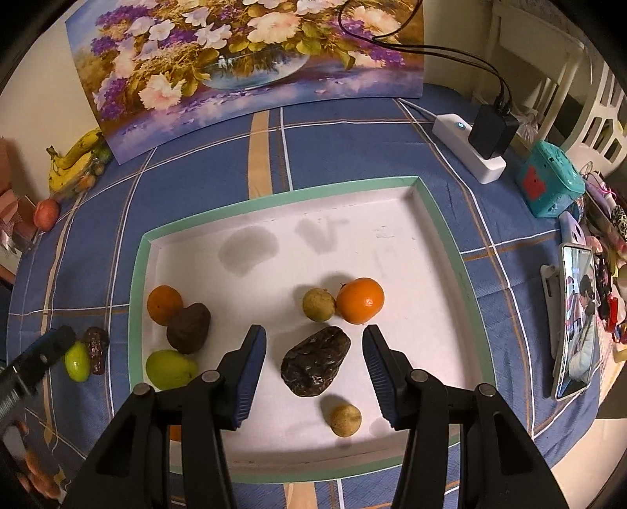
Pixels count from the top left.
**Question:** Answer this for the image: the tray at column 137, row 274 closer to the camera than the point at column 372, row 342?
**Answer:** nope

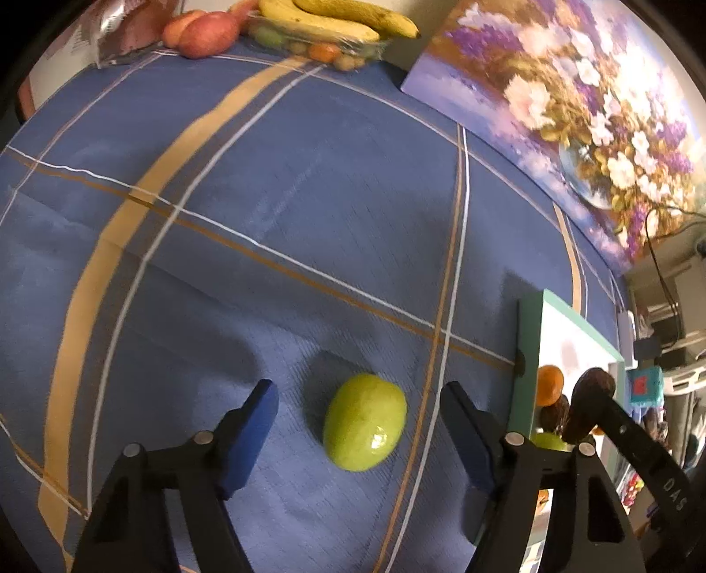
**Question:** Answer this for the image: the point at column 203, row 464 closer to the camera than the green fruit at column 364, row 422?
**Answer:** yep

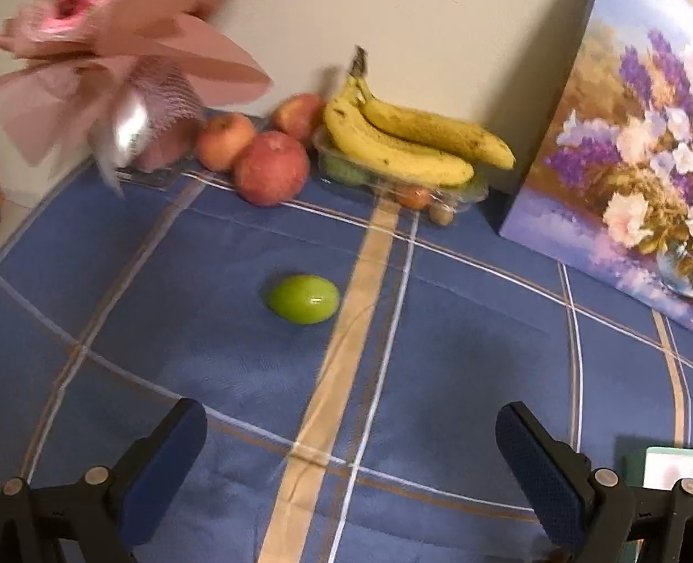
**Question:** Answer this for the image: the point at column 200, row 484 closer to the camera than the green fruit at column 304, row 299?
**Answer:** yep

